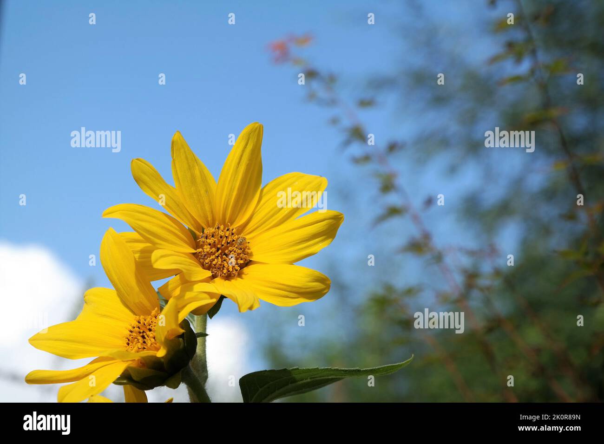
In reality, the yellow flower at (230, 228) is 7 centimetres wide.
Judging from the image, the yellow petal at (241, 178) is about 4 centimetres long.
